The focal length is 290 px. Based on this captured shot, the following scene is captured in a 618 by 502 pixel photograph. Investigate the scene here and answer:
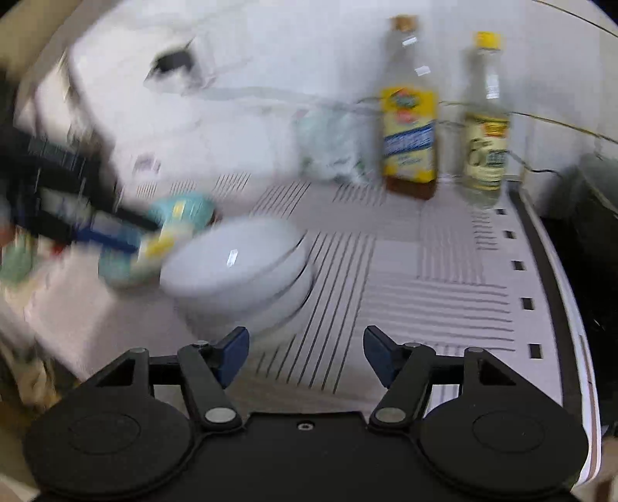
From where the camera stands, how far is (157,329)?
298mm

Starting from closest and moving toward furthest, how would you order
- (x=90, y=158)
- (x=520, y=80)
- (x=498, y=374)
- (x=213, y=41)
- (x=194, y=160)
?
(x=498, y=374) → (x=90, y=158) → (x=520, y=80) → (x=213, y=41) → (x=194, y=160)

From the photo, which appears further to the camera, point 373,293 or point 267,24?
point 267,24

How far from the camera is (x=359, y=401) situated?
20.5 cm

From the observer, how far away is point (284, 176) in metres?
0.53

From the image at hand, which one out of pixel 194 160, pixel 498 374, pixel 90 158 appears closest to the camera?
pixel 498 374

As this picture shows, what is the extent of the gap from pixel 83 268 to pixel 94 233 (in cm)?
39.0

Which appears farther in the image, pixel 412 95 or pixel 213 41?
pixel 213 41

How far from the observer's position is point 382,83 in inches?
14.28

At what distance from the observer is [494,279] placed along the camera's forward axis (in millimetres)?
264

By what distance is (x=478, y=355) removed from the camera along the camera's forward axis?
8.1cm

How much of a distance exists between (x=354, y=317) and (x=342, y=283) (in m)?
0.05

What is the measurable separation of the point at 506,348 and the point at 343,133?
0.36 m

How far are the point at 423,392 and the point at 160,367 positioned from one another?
80 mm

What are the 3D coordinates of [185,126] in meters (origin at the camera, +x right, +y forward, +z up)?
(-0.262, 0.515, 0.301)

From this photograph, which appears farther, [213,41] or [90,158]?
[213,41]

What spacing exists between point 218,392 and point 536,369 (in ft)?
0.85

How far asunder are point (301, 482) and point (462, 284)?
28.3 cm

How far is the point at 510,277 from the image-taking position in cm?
26.0

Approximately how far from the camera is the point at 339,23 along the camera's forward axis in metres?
0.31

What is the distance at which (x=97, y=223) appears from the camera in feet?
0.59

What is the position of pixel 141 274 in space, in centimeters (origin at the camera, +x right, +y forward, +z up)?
(-22.8, 34.4, -0.9)

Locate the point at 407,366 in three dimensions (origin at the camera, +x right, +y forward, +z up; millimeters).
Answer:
(30, 80, -30)
